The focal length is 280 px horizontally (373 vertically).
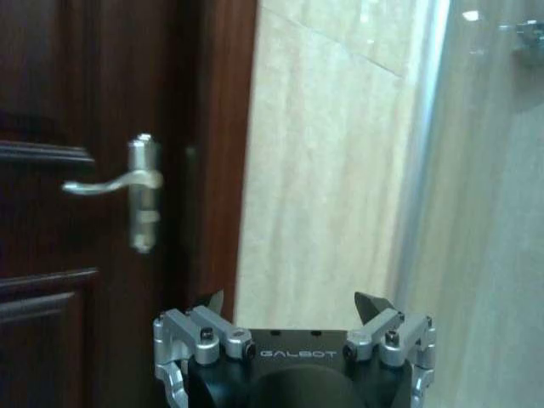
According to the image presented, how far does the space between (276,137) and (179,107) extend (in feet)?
0.59

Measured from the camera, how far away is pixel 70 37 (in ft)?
1.35

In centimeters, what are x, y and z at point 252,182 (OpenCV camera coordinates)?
(-4.7, -3.0, 51.1)

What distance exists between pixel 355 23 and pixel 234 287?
0.48 meters

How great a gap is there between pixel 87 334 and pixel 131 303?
7.7cm

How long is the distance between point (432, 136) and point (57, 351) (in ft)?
2.99

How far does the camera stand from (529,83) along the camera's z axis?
1203 millimetres

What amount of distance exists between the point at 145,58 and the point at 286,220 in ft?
1.10

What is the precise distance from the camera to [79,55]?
0.42 m

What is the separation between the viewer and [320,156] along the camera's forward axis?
599 mm

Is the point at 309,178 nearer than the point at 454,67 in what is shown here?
Yes

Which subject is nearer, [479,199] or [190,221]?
[190,221]

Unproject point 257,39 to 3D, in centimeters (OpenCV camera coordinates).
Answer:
(-3.5, -20.7, 46.7)

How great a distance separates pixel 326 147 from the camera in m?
0.60

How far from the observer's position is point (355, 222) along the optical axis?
70.7 centimetres

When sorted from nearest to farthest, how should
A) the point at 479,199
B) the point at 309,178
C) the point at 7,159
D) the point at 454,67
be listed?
1. the point at 7,159
2. the point at 309,178
3. the point at 454,67
4. the point at 479,199

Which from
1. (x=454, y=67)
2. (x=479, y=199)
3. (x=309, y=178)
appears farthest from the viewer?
(x=479, y=199)

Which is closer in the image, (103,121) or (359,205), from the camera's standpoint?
(103,121)

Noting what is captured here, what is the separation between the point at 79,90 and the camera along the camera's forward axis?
42.7cm

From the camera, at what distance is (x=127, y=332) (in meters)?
0.53

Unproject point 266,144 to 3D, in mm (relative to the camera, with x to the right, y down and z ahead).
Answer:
(-21, -84, 515)

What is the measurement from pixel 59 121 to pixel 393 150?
727mm

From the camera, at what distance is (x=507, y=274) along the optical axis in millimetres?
1254
